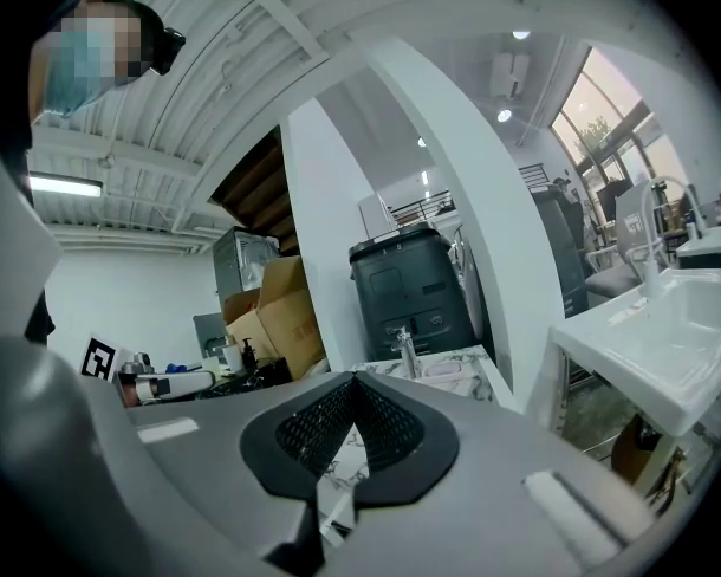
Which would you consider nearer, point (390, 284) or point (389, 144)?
point (390, 284)

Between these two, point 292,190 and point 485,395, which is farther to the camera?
point 292,190

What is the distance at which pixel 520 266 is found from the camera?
0.424 metres

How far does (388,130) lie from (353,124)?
2.889ft

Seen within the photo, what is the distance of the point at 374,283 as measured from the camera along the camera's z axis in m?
0.922

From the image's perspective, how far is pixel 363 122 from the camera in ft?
11.446

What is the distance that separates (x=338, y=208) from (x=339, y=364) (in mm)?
1231

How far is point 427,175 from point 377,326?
16.762 ft

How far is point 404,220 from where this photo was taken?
4780mm

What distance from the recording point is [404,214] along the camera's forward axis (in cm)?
475.3

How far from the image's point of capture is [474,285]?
980 millimetres

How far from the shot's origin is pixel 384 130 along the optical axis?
365.8 cm

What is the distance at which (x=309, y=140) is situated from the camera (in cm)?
127.6

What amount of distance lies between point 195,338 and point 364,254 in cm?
303.7

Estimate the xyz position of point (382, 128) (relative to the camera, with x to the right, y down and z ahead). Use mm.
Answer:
(564, -4052, 3604)

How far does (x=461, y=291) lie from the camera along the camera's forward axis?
2.764 ft

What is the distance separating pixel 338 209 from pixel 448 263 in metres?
1.034

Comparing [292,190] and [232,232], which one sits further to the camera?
[232,232]

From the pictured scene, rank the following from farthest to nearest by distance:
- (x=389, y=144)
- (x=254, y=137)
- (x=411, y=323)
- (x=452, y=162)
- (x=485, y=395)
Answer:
(x=389, y=144), (x=254, y=137), (x=411, y=323), (x=452, y=162), (x=485, y=395)

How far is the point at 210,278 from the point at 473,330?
3886 millimetres

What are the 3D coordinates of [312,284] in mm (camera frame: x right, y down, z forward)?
(-273, -24, 999)

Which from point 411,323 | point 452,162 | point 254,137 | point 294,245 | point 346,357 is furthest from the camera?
point 294,245

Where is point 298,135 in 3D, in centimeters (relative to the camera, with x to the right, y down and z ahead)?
(-49.2, -122.2, 112.1)
